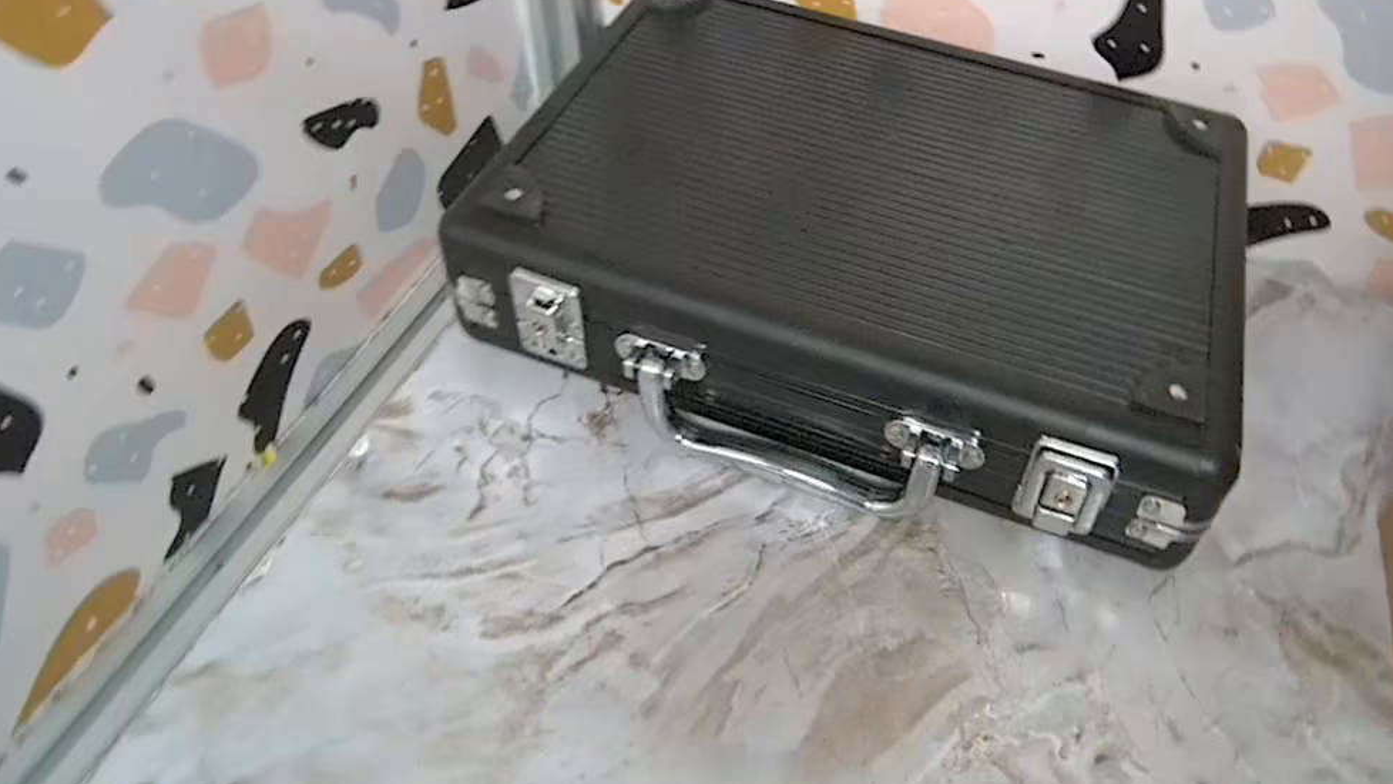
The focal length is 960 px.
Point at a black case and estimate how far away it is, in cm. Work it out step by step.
Location: (930, 233)
Edge pixels: (505, 149), (1240, 354)
Size in pixels = √((1240 − 505)² + (354 − 149)²) = 763 px
Actual size ≈ 29.2 cm
Distance = focal length × actual size ÷ size in pixels = 960 × 29.2 ÷ 763 = 36.7 cm
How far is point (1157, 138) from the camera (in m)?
0.421
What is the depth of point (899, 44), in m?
0.460
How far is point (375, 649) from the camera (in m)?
0.323
